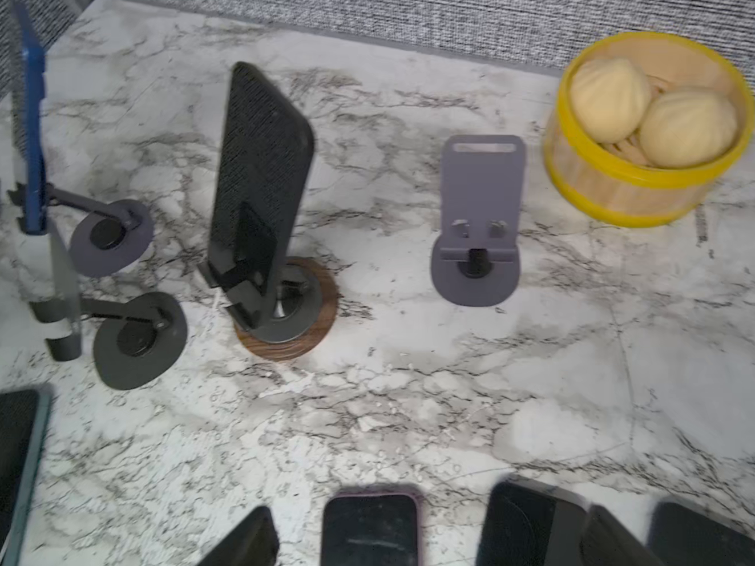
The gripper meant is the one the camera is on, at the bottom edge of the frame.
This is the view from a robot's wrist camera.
left-right and up-down from the gripper axis to the black phone at x=721, y=562 = 0.19 m right and 0.17 m down
the blue-edged phone at x=28, y=54 alignment move from the gripper axis = 0.27 m left and 0.12 m up
TCP approach distance the blue-edged phone at x=28, y=54 = 0.23 m
forward gap from fingertips along the gripper's axis to the black phone at x=721, y=562 = 0.10 m
